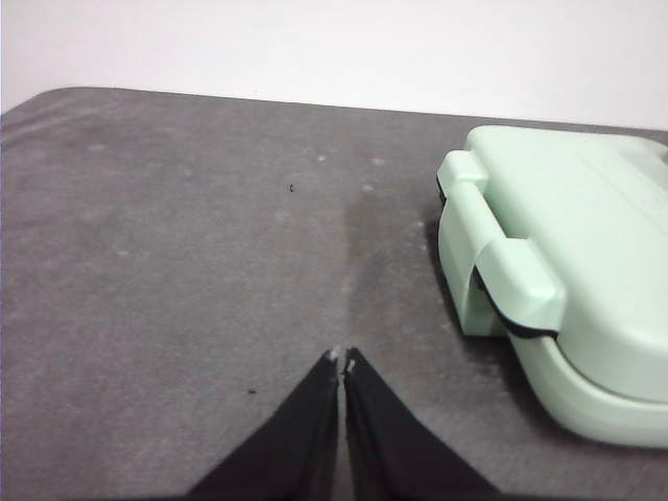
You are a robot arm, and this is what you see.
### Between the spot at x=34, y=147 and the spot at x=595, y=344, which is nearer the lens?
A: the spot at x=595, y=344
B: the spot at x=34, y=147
A

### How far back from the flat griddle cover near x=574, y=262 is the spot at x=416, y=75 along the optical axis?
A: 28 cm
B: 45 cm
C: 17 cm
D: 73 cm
B

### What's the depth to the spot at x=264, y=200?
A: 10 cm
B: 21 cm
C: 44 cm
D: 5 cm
C

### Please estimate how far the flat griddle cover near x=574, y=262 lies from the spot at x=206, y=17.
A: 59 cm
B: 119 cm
A

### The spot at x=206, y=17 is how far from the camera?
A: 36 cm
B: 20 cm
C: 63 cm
C

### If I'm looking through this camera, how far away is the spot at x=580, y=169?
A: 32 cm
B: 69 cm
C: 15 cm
A

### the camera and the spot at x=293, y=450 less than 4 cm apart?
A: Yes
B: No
B

